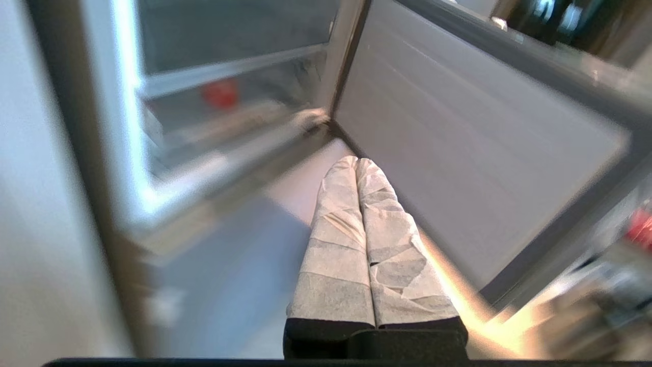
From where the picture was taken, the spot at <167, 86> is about 45.2 cm away.
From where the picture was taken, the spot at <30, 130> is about 32.7 cm away.
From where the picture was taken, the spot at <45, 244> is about 39.3 cm away.
